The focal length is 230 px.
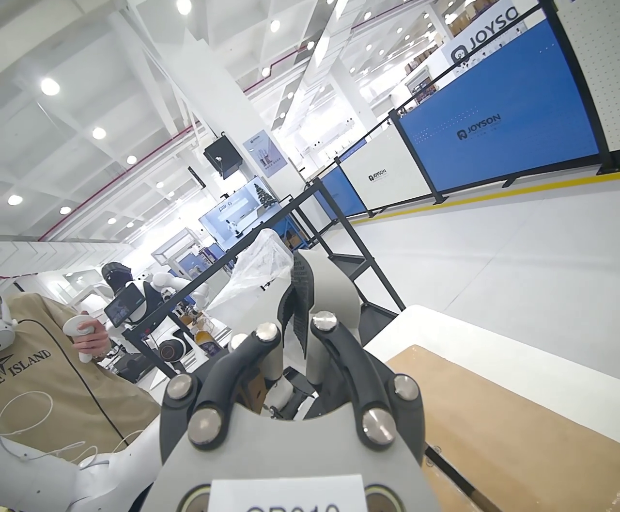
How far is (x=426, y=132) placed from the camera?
2.252 metres

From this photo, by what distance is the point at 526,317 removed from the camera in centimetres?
105.8

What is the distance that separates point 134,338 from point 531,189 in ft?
8.962

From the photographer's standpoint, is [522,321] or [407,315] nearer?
[407,315]

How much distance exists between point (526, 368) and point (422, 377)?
0.247 metres

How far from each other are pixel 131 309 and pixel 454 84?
2902 millimetres

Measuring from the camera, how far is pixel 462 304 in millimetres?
1349

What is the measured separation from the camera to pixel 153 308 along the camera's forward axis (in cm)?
152.6

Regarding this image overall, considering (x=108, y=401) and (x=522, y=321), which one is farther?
(x=522, y=321)

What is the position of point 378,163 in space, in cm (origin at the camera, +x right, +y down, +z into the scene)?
(99.6, -124.5, 299.3)

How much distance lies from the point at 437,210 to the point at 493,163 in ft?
2.237

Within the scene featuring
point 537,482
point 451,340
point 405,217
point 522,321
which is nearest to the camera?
point 537,482

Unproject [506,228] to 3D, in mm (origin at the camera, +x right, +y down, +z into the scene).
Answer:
(1474, -234, 1618)

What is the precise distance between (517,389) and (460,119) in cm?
233.8

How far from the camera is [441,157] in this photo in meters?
2.327

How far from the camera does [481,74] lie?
1590 mm

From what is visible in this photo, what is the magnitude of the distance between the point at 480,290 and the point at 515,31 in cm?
170.3

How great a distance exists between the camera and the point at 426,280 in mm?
1714

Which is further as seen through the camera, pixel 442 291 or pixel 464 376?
pixel 442 291

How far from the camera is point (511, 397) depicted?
0.270 m

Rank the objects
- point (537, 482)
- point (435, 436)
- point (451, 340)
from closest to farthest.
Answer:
point (537, 482)
point (435, 436)
point (451, 340)

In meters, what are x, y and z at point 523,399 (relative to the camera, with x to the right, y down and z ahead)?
(0.260, 0.160, 0.260)

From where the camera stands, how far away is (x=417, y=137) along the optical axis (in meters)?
2.362
